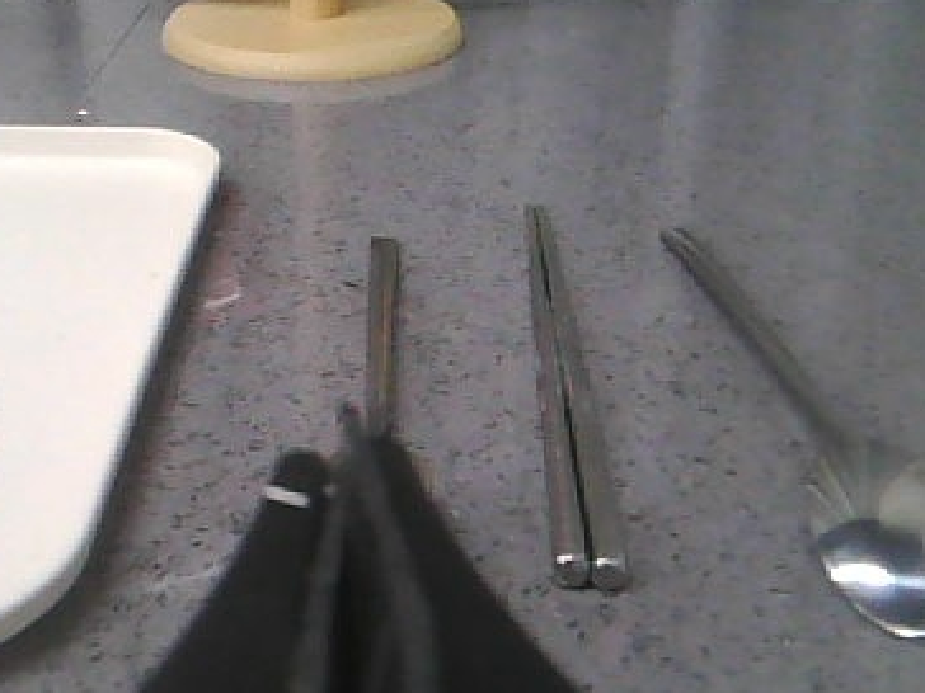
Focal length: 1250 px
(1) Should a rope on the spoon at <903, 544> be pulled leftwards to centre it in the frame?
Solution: yes
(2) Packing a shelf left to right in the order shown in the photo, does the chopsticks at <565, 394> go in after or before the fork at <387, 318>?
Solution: after
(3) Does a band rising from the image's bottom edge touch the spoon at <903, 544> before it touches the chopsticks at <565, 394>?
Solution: yes
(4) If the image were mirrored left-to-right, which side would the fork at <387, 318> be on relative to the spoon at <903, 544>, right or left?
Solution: right
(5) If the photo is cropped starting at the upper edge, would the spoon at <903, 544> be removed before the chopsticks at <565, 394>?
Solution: no
